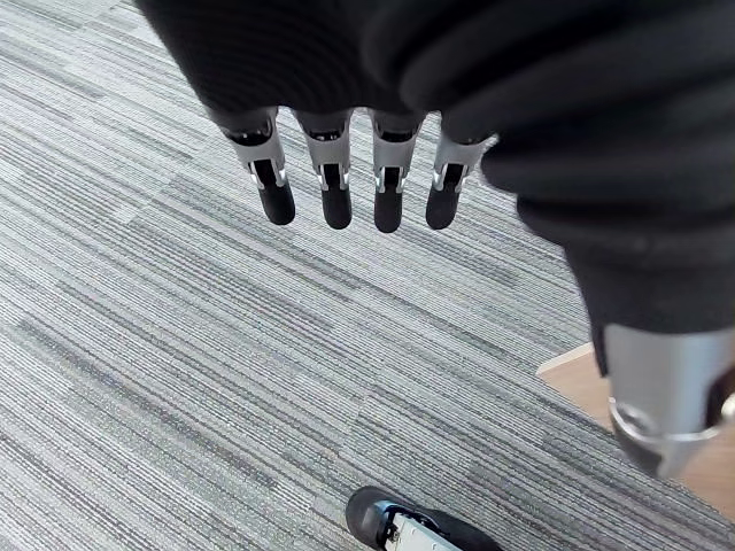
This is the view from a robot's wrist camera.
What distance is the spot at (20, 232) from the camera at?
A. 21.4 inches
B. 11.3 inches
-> A
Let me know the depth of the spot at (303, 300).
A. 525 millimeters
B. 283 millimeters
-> A
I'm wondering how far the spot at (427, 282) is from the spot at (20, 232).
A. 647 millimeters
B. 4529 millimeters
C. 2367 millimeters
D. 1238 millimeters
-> A
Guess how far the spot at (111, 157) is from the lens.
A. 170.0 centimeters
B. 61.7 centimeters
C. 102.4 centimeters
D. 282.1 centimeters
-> B
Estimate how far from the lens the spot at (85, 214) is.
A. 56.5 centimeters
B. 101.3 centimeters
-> A
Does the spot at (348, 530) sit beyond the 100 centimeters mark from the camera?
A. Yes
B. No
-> B
